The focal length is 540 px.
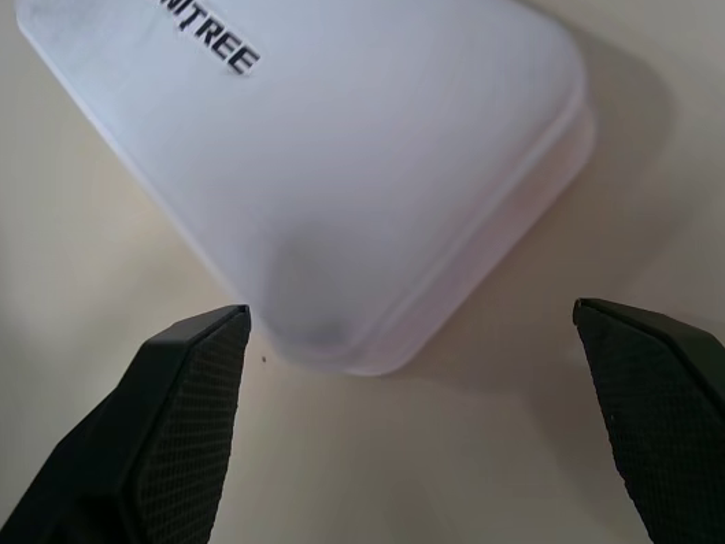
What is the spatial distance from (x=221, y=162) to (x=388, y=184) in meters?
0.05

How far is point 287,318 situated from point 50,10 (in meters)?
0.15

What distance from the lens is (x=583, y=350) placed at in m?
0.10

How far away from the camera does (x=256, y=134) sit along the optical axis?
4.85 inches

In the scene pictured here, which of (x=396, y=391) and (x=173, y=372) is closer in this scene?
(x=173, y=372)

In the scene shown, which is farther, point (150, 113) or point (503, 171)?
point (150, 113)

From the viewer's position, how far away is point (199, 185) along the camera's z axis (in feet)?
0.42

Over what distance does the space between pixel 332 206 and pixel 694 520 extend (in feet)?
0.24

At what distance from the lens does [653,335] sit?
0.07 metres

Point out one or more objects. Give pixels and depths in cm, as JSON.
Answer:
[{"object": "box", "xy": [311, 124], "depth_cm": 11.6}]

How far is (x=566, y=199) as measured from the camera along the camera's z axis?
4.41 inches

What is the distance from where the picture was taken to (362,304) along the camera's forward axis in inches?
3.88

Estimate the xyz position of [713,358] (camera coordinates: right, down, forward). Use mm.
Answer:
(46, 11, 69)

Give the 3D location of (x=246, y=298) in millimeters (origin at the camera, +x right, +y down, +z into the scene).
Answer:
(-24, 5, 112)

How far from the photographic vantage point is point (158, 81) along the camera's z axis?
142mm

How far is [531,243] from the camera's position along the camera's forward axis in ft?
0.37

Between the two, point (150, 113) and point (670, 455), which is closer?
point (670, 455)
